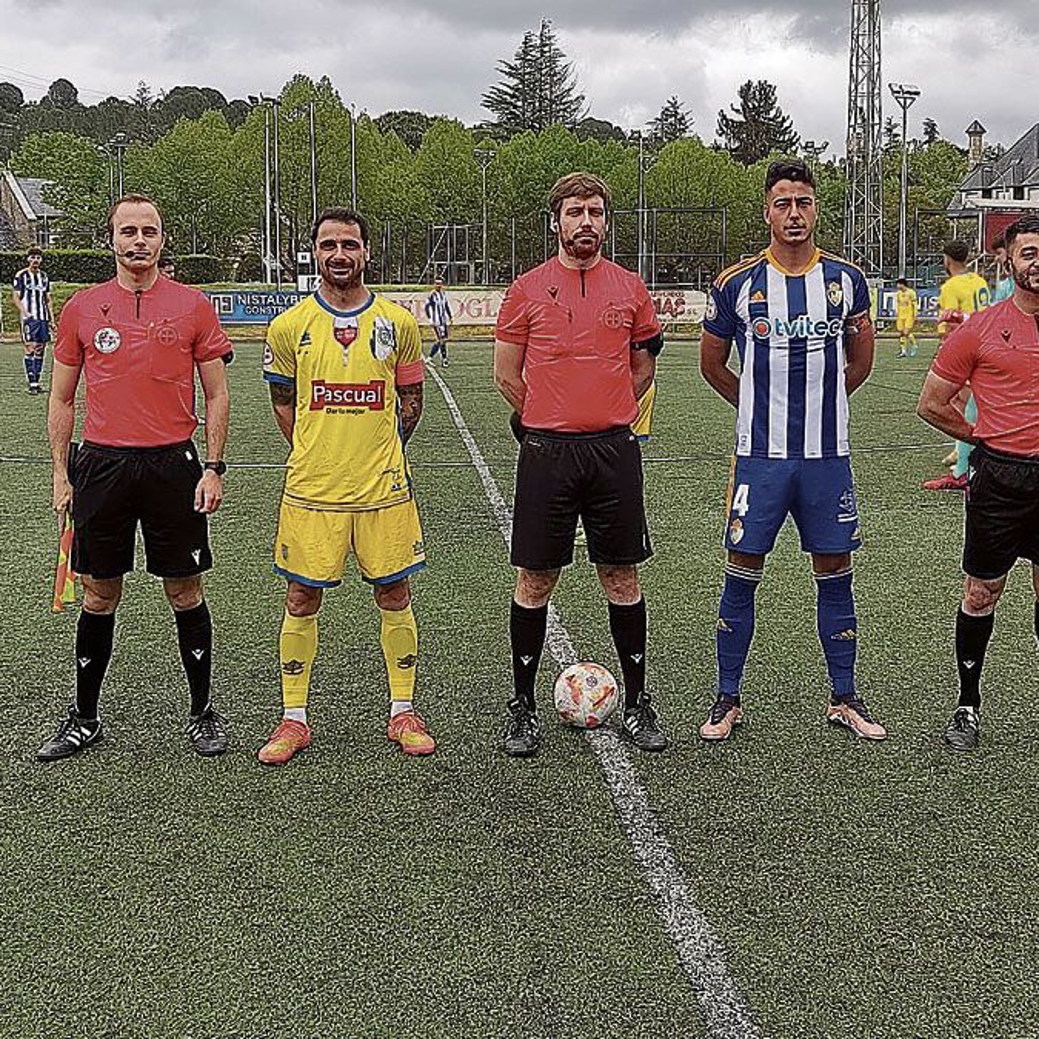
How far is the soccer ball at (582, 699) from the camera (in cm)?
556.2
